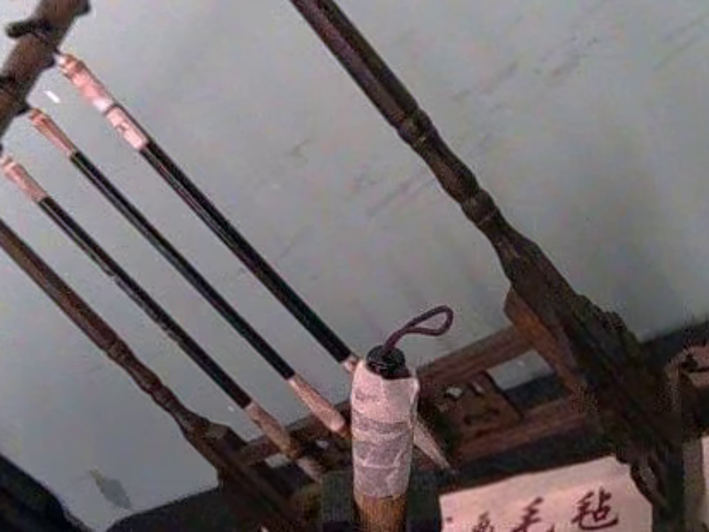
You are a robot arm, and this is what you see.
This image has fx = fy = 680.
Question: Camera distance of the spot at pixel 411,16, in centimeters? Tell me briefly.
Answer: In this image, the depth of the spot at pixel 411,16 is roughly 34.5 cm.

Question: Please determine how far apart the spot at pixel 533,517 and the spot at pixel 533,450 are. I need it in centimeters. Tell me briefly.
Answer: Straight-line distance, the spot at pixel 533,517 to the spot at pixel 533,450: 4.8 cm.

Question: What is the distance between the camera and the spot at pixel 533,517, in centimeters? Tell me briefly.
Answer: Relative to the camera, the spot at pixel 533,517 sits at a depth of 35.0 cm.

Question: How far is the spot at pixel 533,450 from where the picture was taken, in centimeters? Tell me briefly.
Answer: The spot at pixel 533,450 has a depth from the camera of 39.0 cm.

